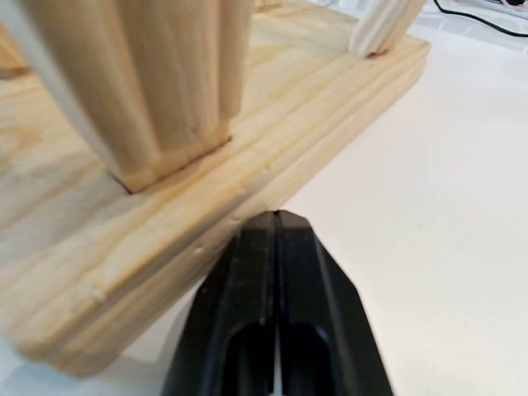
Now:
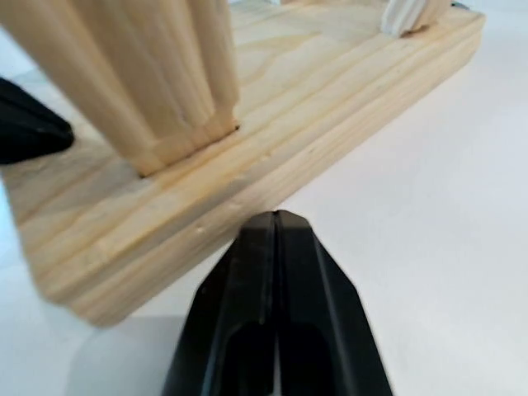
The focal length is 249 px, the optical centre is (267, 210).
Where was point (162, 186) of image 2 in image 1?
moved
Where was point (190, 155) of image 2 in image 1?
moved
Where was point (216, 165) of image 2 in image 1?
moved
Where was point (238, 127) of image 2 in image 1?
moved
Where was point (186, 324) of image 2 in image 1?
on the gripper
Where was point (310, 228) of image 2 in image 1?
on the gripper
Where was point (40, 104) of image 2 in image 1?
out of view
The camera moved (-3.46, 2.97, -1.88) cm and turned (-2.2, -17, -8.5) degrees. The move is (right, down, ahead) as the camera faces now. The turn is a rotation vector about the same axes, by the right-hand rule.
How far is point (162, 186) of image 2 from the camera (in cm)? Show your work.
Match in image 1: it moved, so can't triangulate
Depth ~ 7.8 cm
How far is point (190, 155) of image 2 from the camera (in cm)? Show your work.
Match in image 1: it moved, so can't triangulate
Depth ~ 8.6 cm
